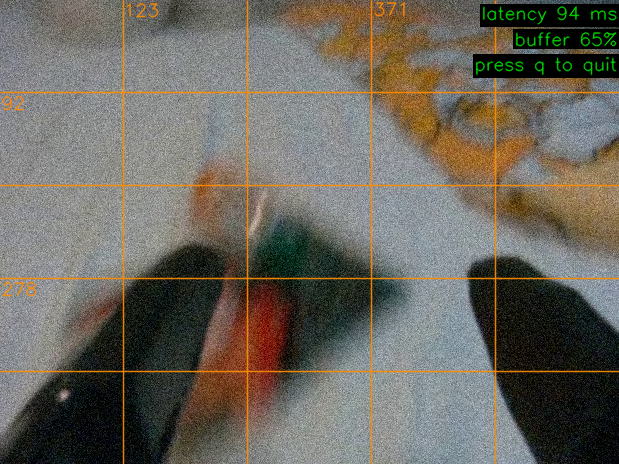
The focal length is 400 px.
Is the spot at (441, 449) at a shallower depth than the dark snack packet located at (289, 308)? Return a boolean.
true

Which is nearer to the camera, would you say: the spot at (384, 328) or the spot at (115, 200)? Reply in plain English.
The spot at (384, 328).

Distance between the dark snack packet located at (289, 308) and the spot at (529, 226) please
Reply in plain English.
Roughly 24.3cm in a straight line.

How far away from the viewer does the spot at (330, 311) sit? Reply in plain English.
Depth: 29.2cm.

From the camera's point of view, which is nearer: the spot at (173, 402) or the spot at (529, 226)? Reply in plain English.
Closer: the spot at (173, 402)

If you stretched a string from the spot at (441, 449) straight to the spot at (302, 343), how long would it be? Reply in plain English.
About 10.7cm, straight-line.

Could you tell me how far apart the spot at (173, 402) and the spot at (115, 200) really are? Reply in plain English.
Roughly 37.8cm.

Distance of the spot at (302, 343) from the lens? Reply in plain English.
Around 27.1cm.

